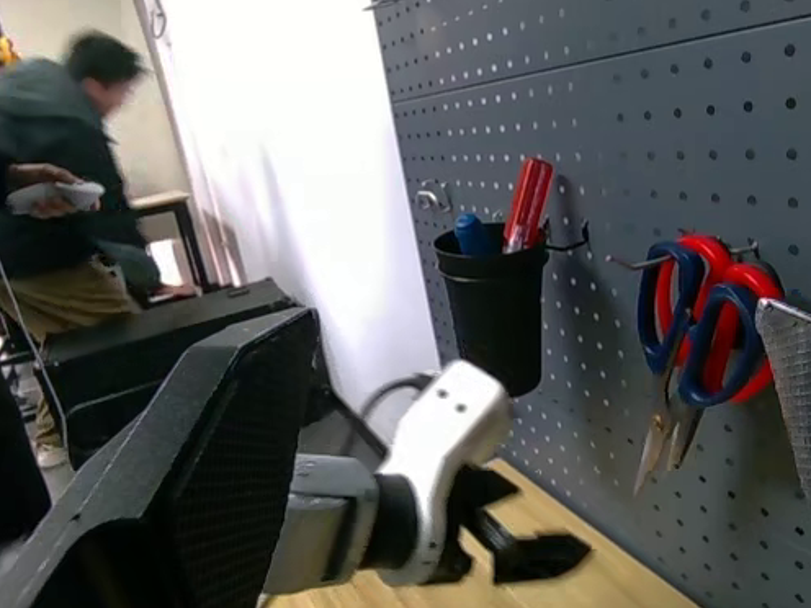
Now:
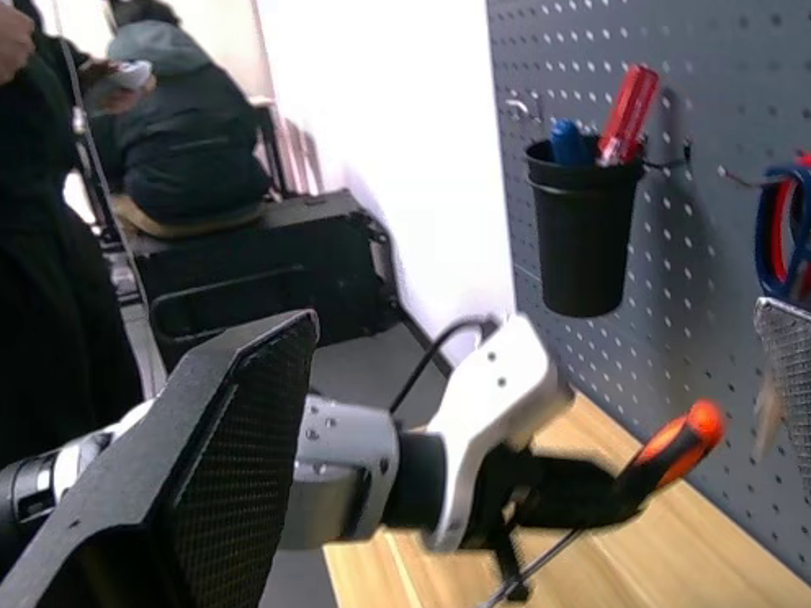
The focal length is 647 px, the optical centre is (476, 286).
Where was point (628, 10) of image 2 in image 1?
[520, 107]
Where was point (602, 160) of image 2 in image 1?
[508, 248]
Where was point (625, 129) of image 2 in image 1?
[527, 216]
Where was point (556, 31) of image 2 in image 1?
[458, 127]
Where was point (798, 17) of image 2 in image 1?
[667, 113]
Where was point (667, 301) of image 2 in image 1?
[584, 373]
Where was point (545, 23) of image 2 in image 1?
[446, 119]
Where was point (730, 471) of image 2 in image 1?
[661, 534]
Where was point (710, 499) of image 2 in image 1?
[646, 564]
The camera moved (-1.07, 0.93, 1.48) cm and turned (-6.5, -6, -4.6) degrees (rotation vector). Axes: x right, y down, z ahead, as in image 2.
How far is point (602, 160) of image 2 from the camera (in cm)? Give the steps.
Same point in image 1: (508, 248)
Lens distortion: small
Without the rotation = (508, 248) rotated by (6.5, 6, 4.6) degrees = (583, 178)
Parallax in x = 583 - 602 = -19 px
Pixels from centre = 583 - 476 = 107 px
Depth = (focal length × move right - pixels from centre × move ahead) / parallax = (647 × (-1.07) - 107 × 1.48) / (-19) = (-692.29 - 158.36) / (-19) = -850.65 / (-19) = 44.8 cm
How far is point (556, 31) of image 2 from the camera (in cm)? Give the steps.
Same point in image 1: (458, 127)
Lens distortion: small
Without the rotation = (458, 127) rotated by (6.5, 6, 4.6) degrees = (543, 48)
Parallax in y = 48 - 31 = 17 px
Pixels from centre = 48 - 286 = -238 px
Depth = (focal length × move down - pixels from centre × move ahead) / parallax = (647 × 0.93 - (-238) × 1.48) / 17 = (601.71 - (-352.24)) / 17 = 953.95 / 17 = 56.1 cm
